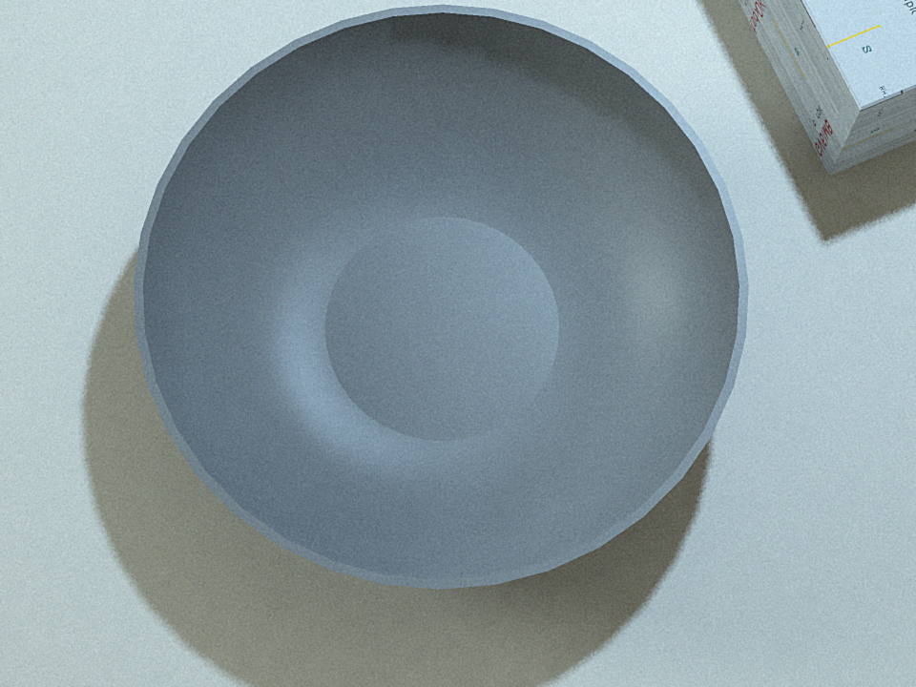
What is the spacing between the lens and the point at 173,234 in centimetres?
67.6

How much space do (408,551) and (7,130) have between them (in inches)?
8.42

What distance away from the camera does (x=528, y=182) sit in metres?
0.713

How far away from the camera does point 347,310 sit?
70.4 cm

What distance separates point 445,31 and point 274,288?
105 mm

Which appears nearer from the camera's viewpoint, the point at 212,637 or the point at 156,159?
the point at 212,637

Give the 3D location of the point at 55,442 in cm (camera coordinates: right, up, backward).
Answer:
(-13.6, -3.3, -69.5)

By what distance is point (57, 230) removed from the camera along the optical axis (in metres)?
0.717

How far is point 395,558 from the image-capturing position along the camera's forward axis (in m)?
0.653

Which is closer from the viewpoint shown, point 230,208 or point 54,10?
point 230,208

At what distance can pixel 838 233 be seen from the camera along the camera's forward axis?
0.717 m

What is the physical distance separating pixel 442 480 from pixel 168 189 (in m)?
0.132

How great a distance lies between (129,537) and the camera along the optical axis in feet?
2.249

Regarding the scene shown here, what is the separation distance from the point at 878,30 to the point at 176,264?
24.3 cm

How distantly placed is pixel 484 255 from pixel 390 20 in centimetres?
8.7

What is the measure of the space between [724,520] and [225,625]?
170 mm

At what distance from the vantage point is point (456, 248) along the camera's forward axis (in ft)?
2.331

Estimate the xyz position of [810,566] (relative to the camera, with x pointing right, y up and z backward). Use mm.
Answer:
(117, -74, -683)

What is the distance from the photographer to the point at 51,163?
72.4cm

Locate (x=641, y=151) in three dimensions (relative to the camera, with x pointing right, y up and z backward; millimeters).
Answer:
(62, 65, -693)
